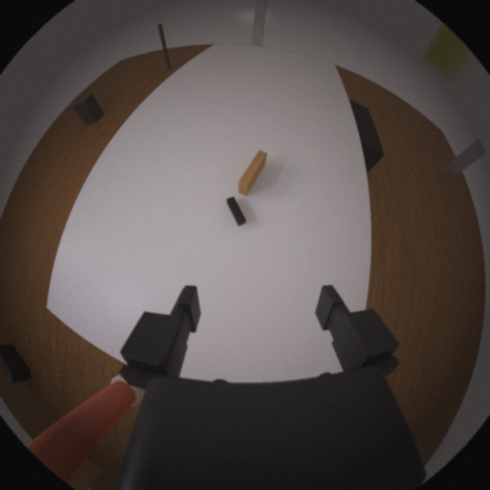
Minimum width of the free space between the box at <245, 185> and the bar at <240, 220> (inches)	0.9 inches
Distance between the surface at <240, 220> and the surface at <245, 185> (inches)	3.2 inches
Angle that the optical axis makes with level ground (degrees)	75°
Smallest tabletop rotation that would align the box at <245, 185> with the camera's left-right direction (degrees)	64°
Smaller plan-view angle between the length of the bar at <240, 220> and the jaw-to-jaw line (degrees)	64°
